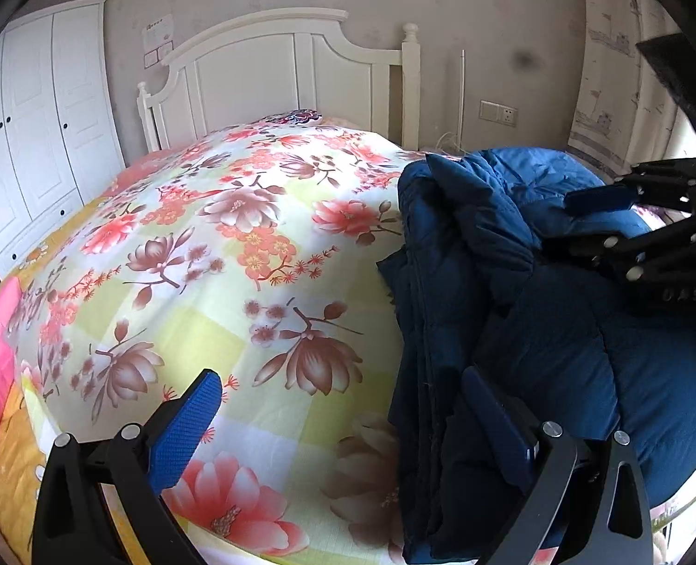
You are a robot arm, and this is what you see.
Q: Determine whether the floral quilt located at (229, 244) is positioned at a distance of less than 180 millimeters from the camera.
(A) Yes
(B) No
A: B
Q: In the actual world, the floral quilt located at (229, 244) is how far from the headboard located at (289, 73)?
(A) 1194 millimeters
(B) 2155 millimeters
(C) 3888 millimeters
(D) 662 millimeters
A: A
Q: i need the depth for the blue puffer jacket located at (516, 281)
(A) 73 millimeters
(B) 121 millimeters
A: B
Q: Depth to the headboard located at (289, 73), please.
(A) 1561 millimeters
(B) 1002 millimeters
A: B
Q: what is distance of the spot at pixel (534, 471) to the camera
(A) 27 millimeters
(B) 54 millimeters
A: B
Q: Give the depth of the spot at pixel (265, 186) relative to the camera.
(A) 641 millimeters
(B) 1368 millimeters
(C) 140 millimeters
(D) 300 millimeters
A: D
